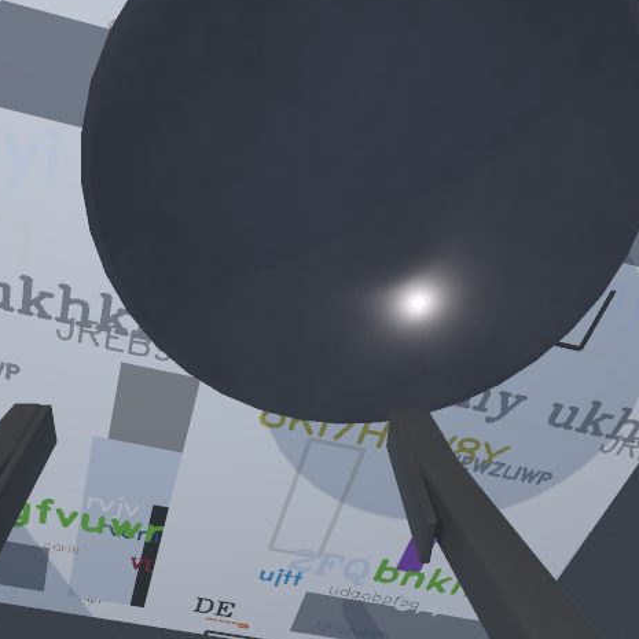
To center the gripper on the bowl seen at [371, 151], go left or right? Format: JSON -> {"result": "right"}
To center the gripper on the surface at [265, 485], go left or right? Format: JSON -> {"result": "right"}
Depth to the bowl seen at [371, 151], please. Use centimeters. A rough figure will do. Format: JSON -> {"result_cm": 23}
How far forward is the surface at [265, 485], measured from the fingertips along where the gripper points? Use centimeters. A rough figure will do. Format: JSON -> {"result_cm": 12}
